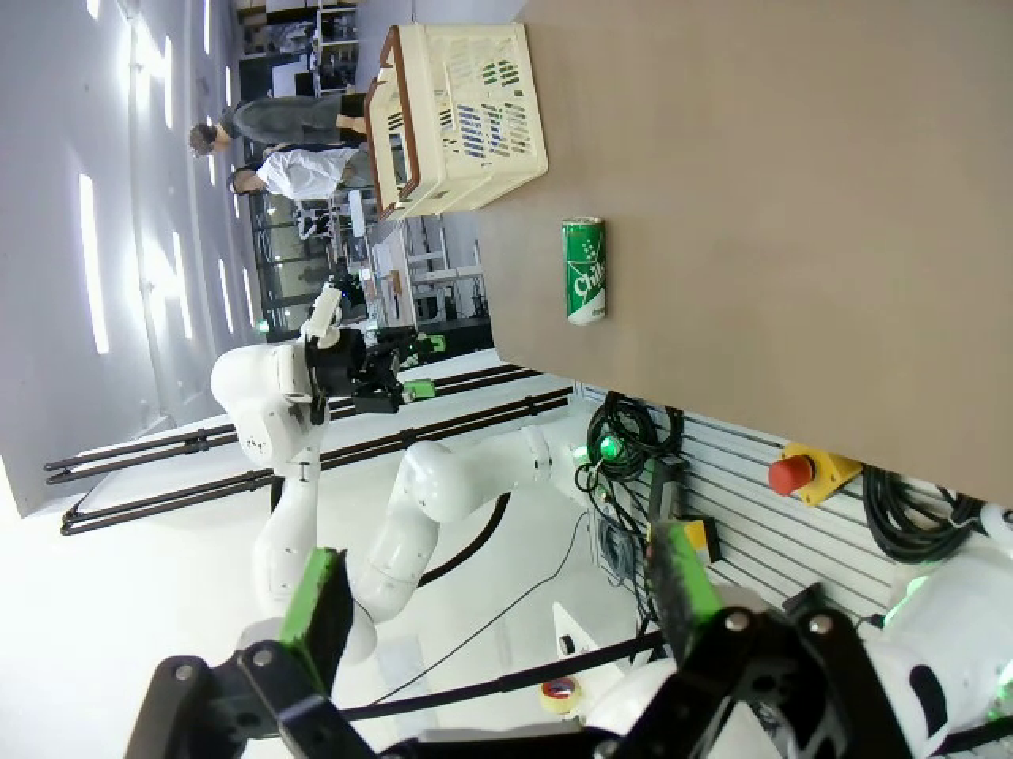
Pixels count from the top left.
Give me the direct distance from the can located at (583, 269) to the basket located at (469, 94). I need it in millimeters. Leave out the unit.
310

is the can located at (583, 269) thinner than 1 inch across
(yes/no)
no

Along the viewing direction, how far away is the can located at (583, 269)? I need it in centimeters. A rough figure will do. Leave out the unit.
71

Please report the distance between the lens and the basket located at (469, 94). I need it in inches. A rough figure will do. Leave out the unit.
29

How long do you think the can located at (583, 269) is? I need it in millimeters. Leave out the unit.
138

